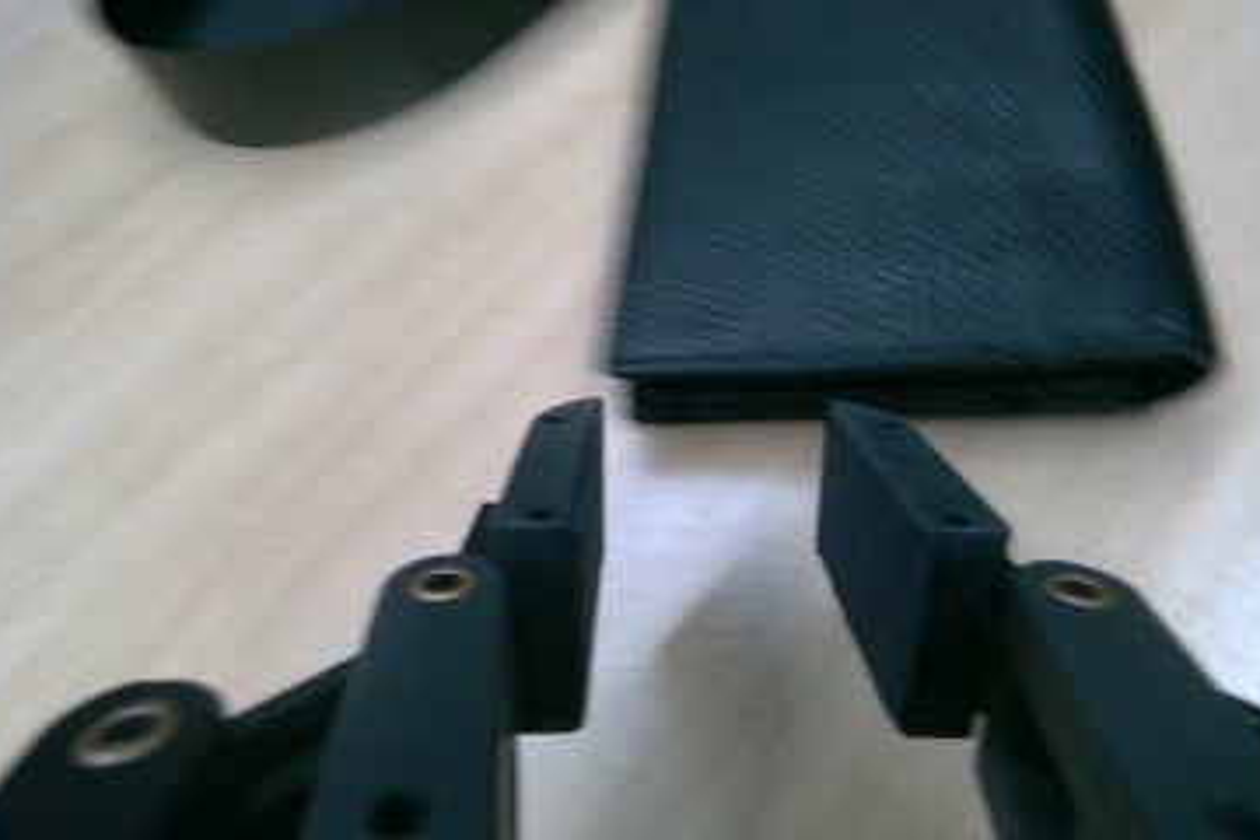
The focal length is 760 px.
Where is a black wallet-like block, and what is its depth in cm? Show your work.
Position in the image: (911, 253)
Edge pixels: (638, 210), (1177, 210)
Size in the image = 1177 − 638 = 539 px
Real size ≈ 9.7 cm
Depth = focal length × real size / size in the image = 760 × 9.7 / 539 = 13.7 cm
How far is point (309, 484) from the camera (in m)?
0.15
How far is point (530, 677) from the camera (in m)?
0.08
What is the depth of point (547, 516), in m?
0.07
